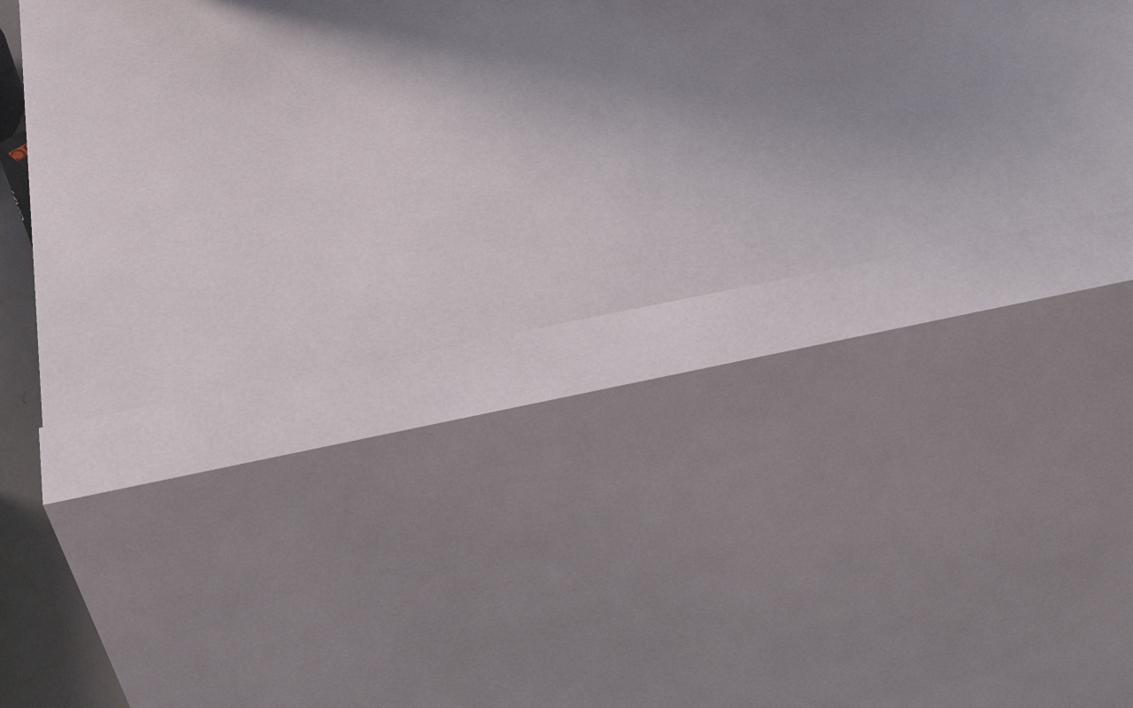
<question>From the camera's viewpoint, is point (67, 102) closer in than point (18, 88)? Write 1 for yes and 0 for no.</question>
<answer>1</answer>
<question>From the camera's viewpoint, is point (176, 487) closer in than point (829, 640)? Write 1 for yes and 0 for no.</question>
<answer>1</answer>
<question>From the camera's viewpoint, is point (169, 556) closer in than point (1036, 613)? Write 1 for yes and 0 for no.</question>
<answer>1</answer>
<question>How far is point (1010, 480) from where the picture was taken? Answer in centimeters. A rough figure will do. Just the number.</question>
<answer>32</answer>
